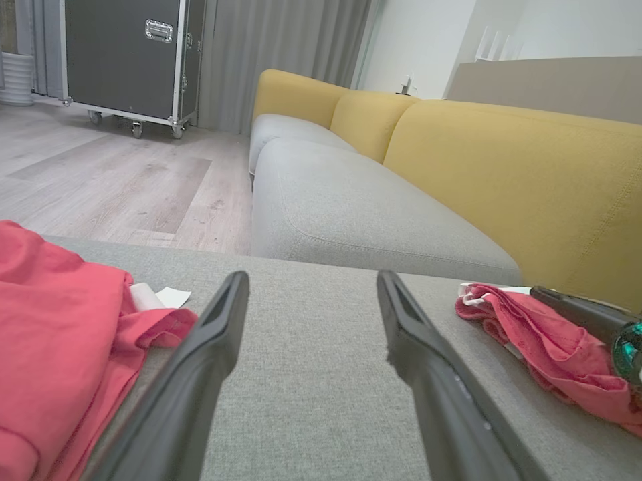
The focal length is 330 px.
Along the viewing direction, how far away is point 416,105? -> The camera is separated from point 416,105 by 151 centimeters.
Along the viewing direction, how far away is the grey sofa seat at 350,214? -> The camera is separated from the grey sofa seat at 350,214 by 67 centimeters.
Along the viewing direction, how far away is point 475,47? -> The camera is separated from point 475,47 by 169 centimeters.
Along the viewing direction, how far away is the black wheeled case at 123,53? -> The camera is separated from the black wheeled case at 123,53 by 201 centimeters.
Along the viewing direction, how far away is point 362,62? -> The camera is separated from point 362,62 by 315 centimeters.
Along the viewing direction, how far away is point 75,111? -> The camera is separated from point 75,111 by 251 centimeters.
